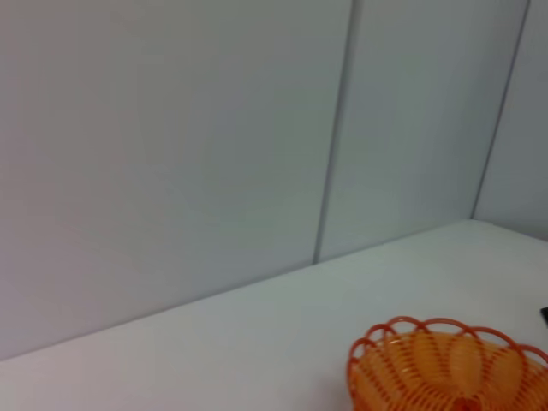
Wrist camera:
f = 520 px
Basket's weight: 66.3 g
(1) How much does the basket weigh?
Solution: 66.3 g
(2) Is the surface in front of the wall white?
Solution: Yes, it's white.
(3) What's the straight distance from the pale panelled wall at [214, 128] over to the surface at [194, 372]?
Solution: around 19.5 cm
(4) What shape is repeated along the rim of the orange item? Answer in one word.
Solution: Loops
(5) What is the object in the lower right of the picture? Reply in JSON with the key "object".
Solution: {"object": "basket"}
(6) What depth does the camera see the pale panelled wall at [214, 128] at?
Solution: around 43.8 cm
